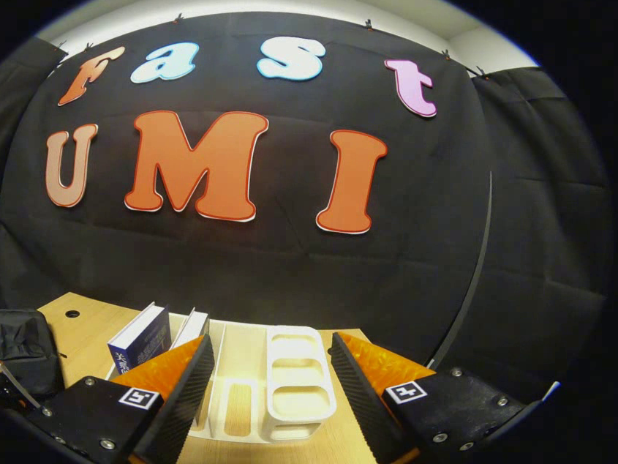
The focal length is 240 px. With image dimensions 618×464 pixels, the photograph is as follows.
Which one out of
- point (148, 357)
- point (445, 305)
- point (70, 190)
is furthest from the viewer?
point (445, 305)

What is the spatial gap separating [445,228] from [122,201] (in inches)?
37.58

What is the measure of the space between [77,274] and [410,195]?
1071mm

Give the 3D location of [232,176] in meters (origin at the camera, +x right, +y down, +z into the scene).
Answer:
(-0.172, -0.147, 0.511)

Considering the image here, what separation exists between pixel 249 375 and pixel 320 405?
0.240 m

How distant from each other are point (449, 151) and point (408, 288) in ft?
1.694

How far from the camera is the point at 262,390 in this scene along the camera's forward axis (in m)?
0.362

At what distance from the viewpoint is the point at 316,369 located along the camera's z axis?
30.7 centimetres

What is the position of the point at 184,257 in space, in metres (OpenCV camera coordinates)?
(-0.318, 0.073, 0.546)

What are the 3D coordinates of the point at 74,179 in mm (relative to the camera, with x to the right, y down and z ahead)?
(-667, -194, 418)

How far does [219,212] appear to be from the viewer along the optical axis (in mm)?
530

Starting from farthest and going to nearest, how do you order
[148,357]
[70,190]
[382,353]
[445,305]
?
[445,305] → [70,190] → [148,357] → [382,353]

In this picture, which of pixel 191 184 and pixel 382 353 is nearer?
pixel 382 353

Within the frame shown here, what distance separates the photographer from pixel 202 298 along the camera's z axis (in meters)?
0.583

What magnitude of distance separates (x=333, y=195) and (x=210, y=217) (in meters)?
0.304

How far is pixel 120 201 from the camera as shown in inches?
18.69

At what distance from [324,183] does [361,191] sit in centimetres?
10.0

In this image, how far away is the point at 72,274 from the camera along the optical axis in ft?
1.544

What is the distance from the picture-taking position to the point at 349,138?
0.545m

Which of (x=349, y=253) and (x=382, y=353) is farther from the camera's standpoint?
(x=349, y=253)

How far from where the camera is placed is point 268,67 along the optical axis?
47.4 cm

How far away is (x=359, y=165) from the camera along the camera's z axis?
565 mm
